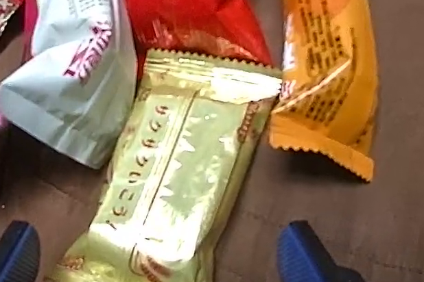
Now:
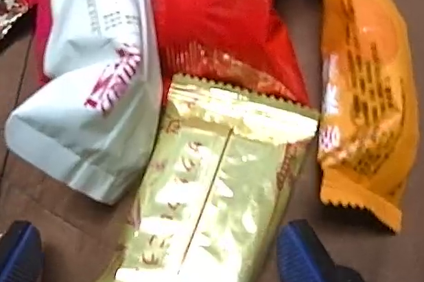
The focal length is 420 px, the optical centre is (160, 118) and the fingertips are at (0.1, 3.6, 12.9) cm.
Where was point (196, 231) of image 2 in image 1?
[161, 184]
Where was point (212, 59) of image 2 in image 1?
[175, 31]
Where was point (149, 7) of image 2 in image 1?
out of view
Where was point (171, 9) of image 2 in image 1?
out of view
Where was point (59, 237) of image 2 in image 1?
[53, 205]
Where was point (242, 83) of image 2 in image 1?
[207, 51]
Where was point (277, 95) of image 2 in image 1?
[239, 58]
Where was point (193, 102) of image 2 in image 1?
[165, 72]
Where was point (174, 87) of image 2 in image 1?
[148, 62]
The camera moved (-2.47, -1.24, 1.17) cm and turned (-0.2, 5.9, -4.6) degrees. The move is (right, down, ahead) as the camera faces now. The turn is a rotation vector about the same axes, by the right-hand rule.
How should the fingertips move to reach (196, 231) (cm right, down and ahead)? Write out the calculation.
Match in image 1: (161, 184)
Lens distortion: small
Corrected for the turn = (161, 184) rotated by (0.2, -5.9, 4.6) degrees = (112, 181)
Shift in x = 112 - 196 = -84 px
Pixels from centre = 112 - 160 = -48 px
Depth = (focal length × move right - pixels from centre × move ahead) / shift = (420 × (-2.47) - (-48) × 1.17) / (-84) = (-1037.4 - (-56.16)) / (-84) = -981.24 / (-84) = 11.7 cm
Right of the camera ≈ 1.0 cm
Down from the camera ≈ 3.3 cm
Offset = (right, down, depth) - fingertips = (1.0, 3.3, 11.7) - (0.1, 3.6, 12.9) = (0.9, -0.3, -1.2) cm
Between the fingers? yes
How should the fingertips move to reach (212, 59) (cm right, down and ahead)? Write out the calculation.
Match in image 1: (175, 31)
Lens distortion: small
Corrected for the turn = (175, 31) rotated by (0.2, -5.9, 4.6) degrees = (139, 29)
Shift in x = 139 - 212 = -73 px
Pixels from centre = 139 - 160 = -21 px
Depth = (focal length × move right - pixels from centre × move ahead) / shift = (420 × (-2.47) - (-21) × 1.17) / (-73) = (-1037.4 - (-24.57)) / (-73) = -1012.83 / (-73) = 13.9 cm
Right of the camera = (x - centre x) × depth / focal length = (212 - 160) × 13.9 / 420 = 1.7 cm
Down from the camera = (y - centre y) × depth / focal length = (59 - 118) × 13.9 / 420 = -2.0 cm
Offset = (right, down, depth) - fingertips = (1.7, -2.0, 13.9) - (0.1, 3.6, 12.9) = (1.6, -5.6, 1.0) cm
Between the fingers? no
